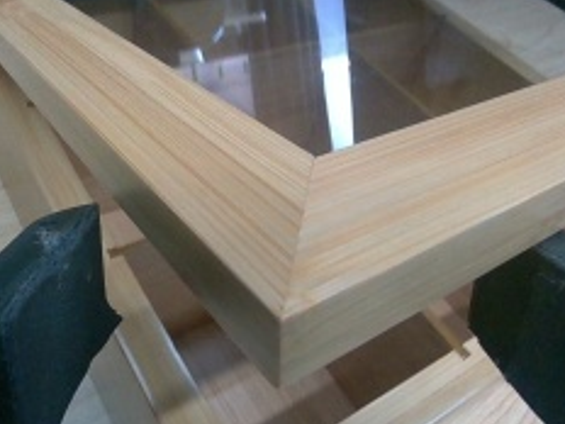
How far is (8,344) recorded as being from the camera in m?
0.061

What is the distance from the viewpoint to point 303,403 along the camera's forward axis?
0.645 ft

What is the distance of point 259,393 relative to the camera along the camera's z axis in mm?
196

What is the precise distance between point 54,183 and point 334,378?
0.125 m

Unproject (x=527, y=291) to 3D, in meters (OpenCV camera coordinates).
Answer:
(0.037, 0.012, 0.083)

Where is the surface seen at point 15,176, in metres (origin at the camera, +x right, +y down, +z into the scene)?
(-0.102, -0.014, 0.195)

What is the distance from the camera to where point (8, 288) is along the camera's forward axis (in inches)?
2.57

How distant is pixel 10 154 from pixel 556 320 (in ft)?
0.592

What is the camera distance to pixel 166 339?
0.127 metres

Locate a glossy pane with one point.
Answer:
(298, 42)

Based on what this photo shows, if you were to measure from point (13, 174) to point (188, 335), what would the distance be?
0.304ft

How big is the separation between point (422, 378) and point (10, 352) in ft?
0.337

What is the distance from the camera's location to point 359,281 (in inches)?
2.44

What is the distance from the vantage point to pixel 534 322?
82 mm

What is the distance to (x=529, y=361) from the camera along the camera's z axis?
84 millimetres
